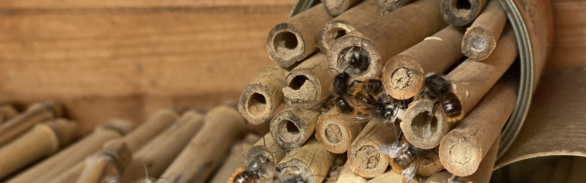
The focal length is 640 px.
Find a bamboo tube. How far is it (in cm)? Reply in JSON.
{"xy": [464, 90], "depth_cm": 15.1}
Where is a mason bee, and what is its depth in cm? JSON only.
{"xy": [442, 95], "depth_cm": 14.5}
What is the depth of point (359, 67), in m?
0.158
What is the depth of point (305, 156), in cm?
16.5
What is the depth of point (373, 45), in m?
0.153
